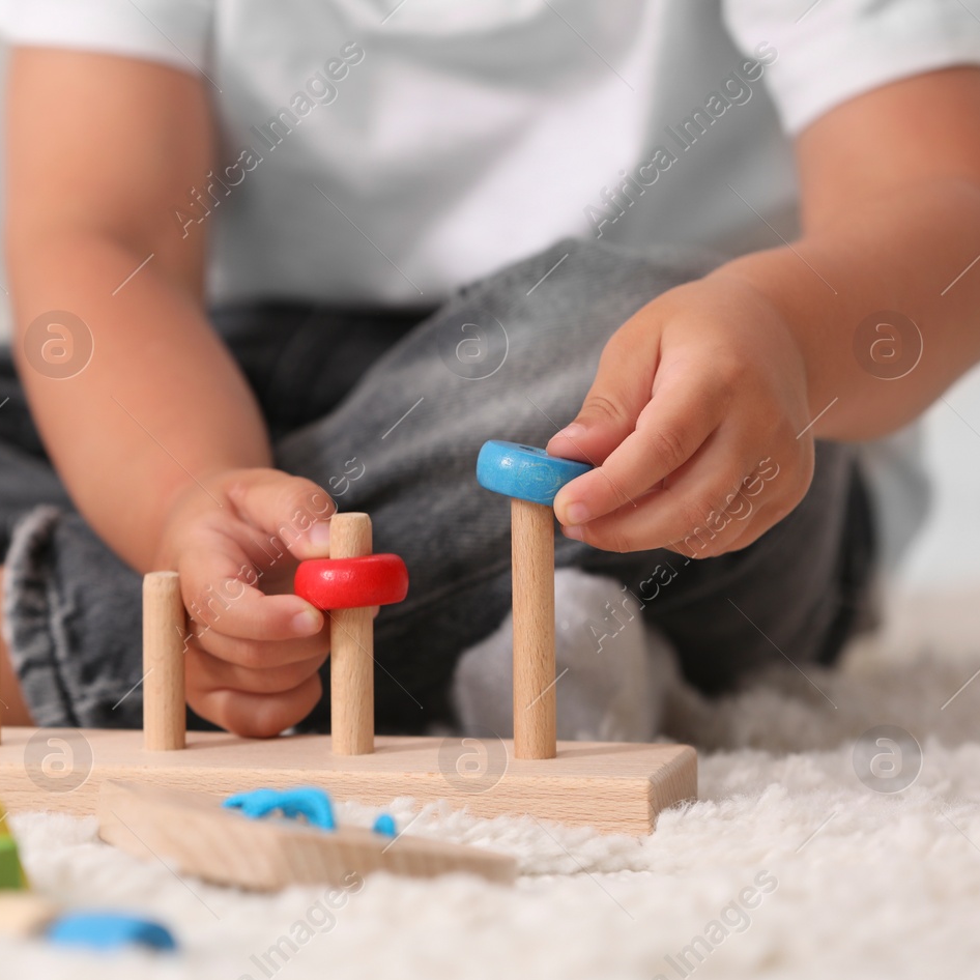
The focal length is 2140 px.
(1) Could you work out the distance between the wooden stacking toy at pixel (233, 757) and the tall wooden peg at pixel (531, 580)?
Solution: Roughly 9.2 centimetres in a straight line.
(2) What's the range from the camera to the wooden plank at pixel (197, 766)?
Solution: I'd say 55.2 centimetres.
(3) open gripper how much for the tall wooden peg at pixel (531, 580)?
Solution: It's about 0.9 centimetres across.
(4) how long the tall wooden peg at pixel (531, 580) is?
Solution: Somewhere around 7.7 centimetres.
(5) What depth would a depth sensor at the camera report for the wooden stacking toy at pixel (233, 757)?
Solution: 55.9 centimetres from the camera.
